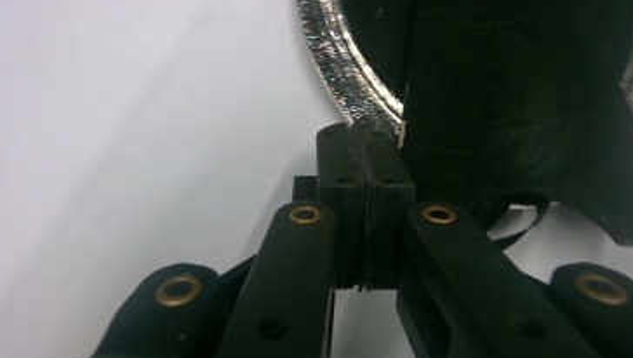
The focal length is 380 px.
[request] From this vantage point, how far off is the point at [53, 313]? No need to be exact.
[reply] about 10 cm
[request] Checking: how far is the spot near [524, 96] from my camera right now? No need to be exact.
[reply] about 10 cm
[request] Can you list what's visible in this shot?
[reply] There is a black gripper with brass-coloured rings at its joints, a shiny silvery curved rim, a large dark object and a pale surface.
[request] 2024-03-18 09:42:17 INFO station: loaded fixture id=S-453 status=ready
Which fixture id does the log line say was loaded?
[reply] The log line says fixture S-453 was loaded.
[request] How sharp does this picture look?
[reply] A bit soft and grainy
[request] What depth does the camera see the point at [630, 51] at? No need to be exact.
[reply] about 11 cm
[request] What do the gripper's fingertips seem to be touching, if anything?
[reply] The edge of a shiny, silvery curved rim
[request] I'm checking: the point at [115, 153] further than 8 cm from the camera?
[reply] yes
